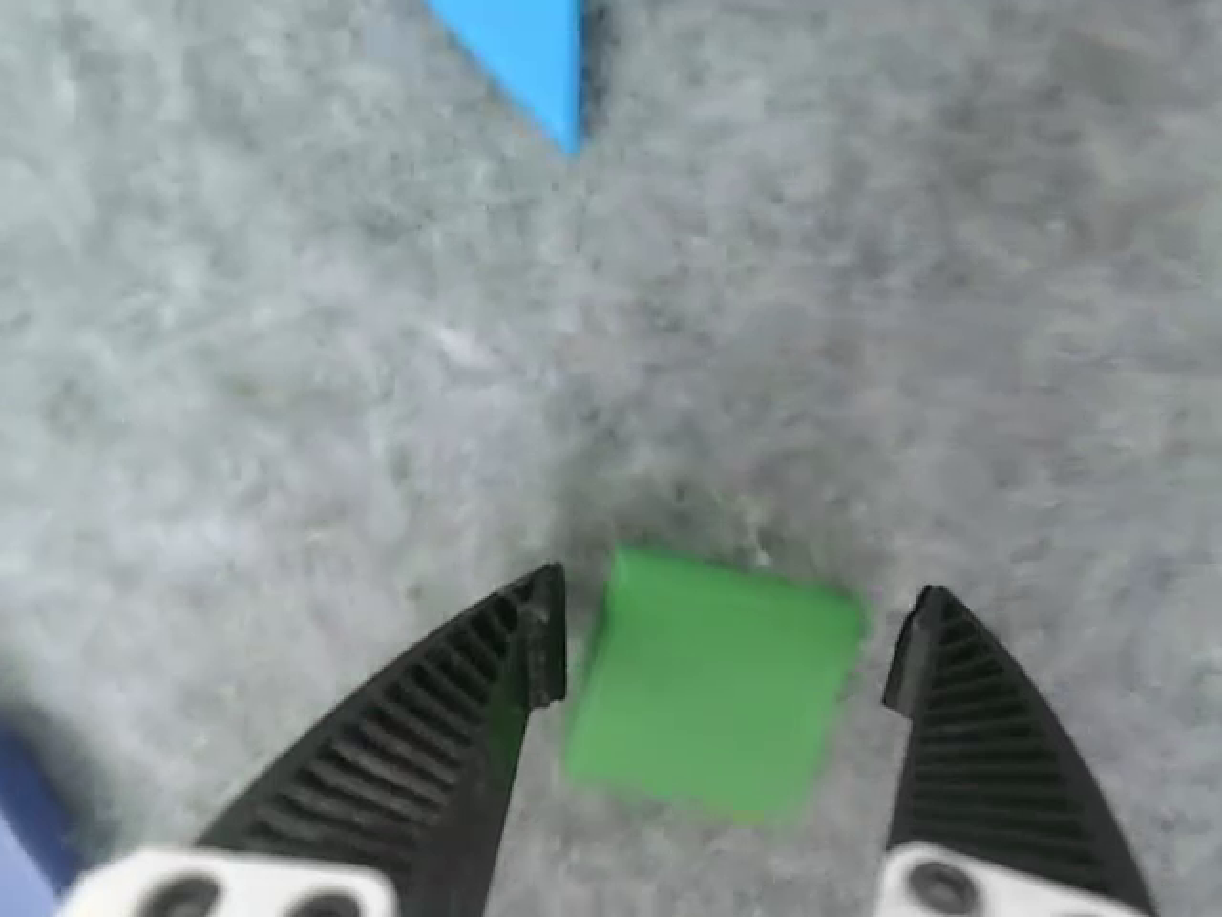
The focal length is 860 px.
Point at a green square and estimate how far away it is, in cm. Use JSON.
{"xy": [718, 667], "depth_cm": 11.8}
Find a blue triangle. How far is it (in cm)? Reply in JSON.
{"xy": [524, 39], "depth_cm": 9.6}
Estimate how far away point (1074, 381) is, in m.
0.12
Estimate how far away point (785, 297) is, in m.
0.11
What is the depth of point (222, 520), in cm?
11.9
